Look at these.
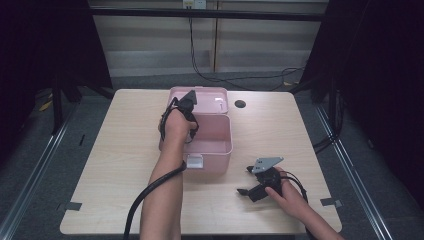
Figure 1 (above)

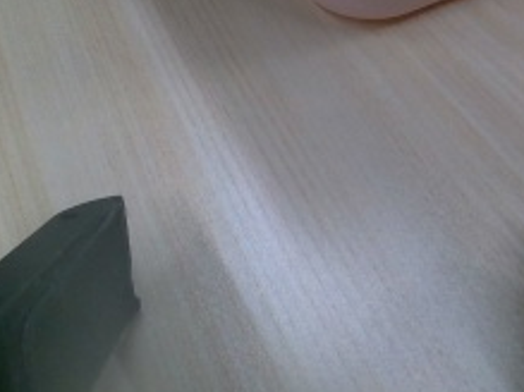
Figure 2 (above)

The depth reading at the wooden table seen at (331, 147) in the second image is 117 mm.
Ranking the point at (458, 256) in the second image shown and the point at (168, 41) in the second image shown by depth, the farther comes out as the point at (168, 41) in the second image shown.
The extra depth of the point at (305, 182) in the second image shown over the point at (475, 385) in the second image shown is 22 mm.
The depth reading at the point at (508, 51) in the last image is 125 mm.
